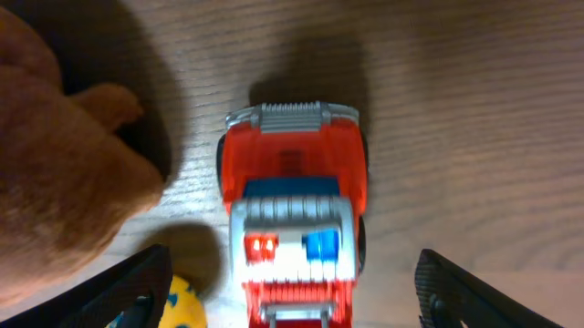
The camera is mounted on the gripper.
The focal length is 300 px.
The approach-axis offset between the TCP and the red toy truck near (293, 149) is 2.5 cm.
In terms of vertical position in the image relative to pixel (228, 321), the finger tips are further up.
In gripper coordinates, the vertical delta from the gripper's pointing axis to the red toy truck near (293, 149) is 3.2 cm up.
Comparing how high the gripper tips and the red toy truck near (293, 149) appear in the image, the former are lower.
